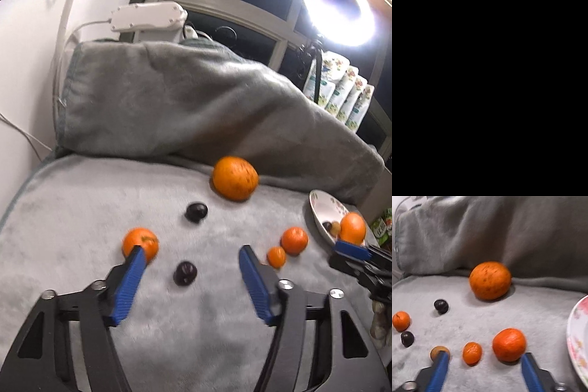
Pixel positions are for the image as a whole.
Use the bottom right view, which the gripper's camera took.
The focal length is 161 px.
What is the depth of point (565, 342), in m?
0.184
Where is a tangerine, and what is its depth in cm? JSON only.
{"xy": [509, 344], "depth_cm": 17.0}
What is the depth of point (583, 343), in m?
0.158
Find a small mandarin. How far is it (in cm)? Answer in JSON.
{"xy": [472, 353], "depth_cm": 18.9}
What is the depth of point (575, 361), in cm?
13.3
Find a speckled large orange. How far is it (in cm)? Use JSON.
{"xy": [490, 280], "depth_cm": 25.1}
